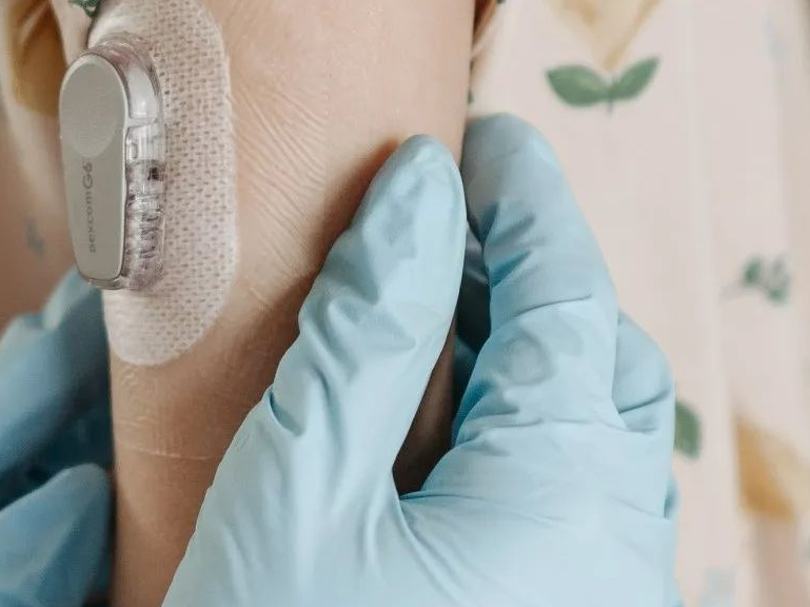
How far does the camera sit from the continuous glucose monitor?
Answer: The camera is 29.8 centimetres from the continuous glucose monitor.
Camera distance of the white medical adhesive tape?
Answer: Maybe 30.6 centimetres.
How distant is the continuous glucose monitor at (113, 163) from the white medical adhesive tape at (183, 170)?
Answer: Straight line: 1.4 centimetres.
Say the depth of the surface at (324, 105).
Answer: The camera is 30.4 centimetres from the surface at (324, 105).
Check whether the distance from the camera to the surface at (65, 543) exceeds 50 centimetres. Write 1 for yes and 0 for no.
Answer: 0
